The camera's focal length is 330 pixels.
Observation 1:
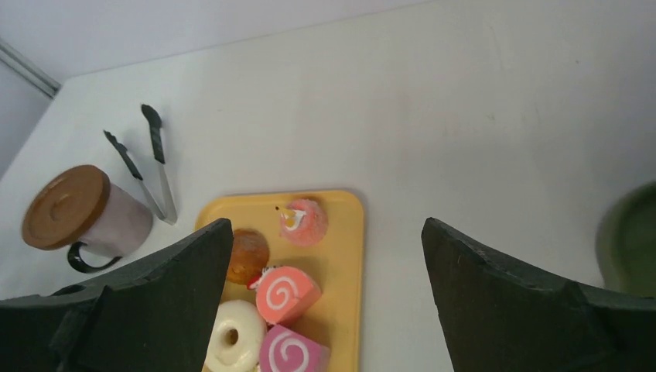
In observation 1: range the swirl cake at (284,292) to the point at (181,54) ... 57.0cm
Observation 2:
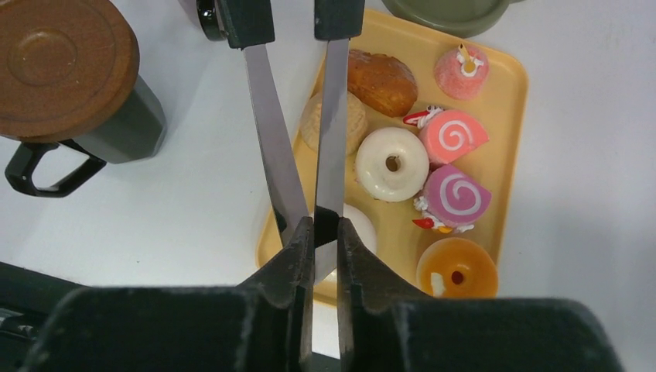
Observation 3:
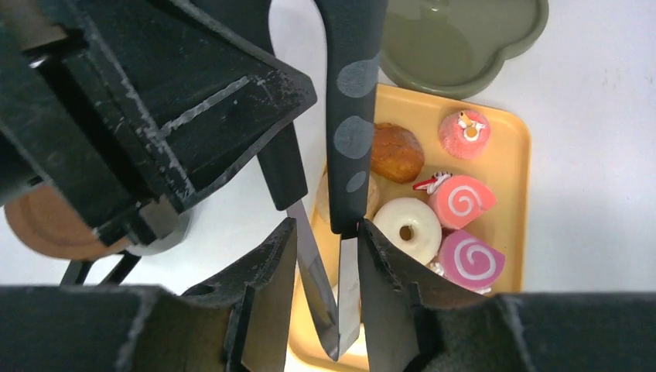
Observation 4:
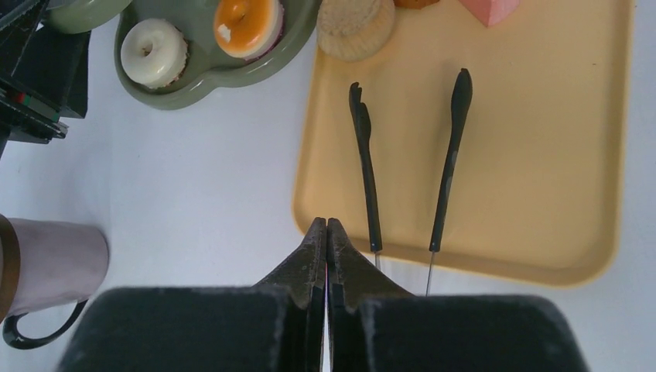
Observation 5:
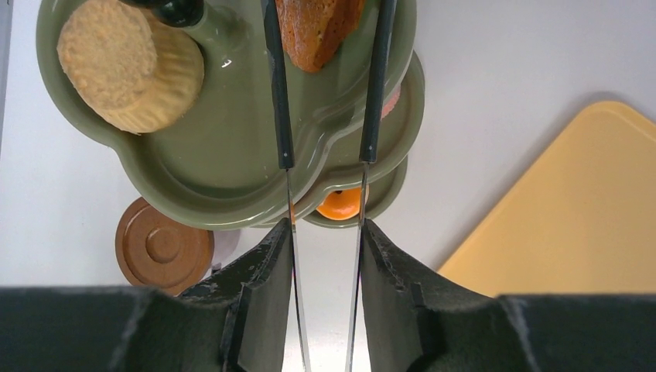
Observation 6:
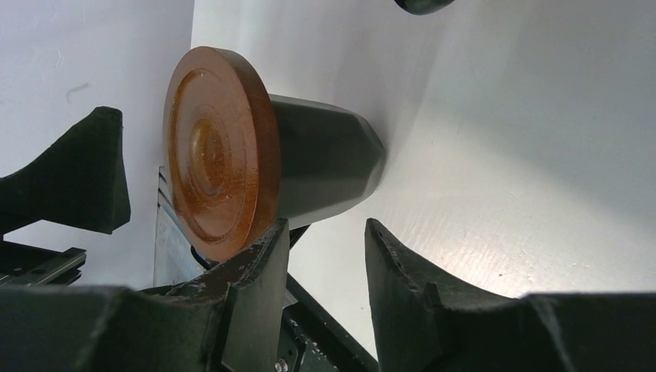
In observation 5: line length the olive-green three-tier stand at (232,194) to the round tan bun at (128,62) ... 7.7cm
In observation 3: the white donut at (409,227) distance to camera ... 33.1cm
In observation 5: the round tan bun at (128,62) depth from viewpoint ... 14.9cm
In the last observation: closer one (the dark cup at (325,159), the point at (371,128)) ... The dark cup at (325,159)
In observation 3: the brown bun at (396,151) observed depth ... 35.0cm
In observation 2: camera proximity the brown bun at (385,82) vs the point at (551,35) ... The brown bun at (385,82)
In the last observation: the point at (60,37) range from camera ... 40.9cm
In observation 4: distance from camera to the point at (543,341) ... 3.1cm
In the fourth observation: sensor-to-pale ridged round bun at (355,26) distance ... 24.9cm
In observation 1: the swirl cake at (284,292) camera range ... 32.7cm
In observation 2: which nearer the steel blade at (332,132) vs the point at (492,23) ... The steel blade at (332,132)
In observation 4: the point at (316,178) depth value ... 28.3cm
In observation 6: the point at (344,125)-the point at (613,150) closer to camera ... The point at (613,150)
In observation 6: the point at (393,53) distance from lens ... 22.7cm
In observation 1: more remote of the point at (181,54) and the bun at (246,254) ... The point at (181,54)
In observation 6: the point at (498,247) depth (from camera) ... 19.1cm
